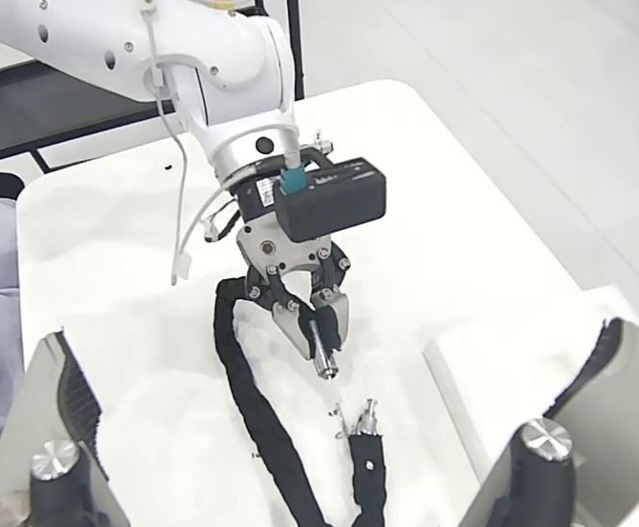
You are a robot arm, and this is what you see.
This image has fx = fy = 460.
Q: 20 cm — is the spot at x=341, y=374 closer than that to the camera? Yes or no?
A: No.
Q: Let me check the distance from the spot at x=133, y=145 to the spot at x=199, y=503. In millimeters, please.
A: 1414 mm.
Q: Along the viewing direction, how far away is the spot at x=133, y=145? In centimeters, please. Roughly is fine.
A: 155 cm.
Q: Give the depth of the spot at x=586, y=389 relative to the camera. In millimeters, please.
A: 81 mm.
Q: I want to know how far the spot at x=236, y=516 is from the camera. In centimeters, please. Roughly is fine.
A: 38 cm.
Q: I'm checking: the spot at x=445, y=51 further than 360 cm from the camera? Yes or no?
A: No.
